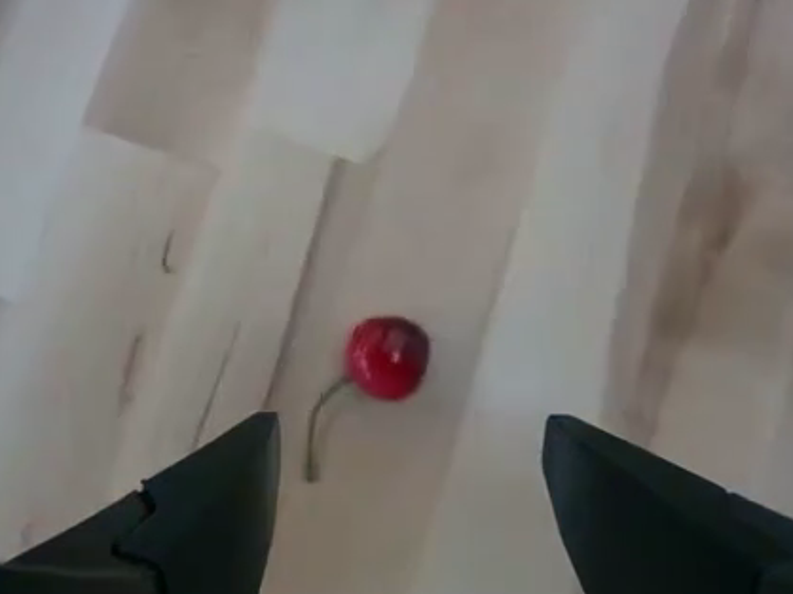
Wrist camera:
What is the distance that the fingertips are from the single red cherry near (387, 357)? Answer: 52mm
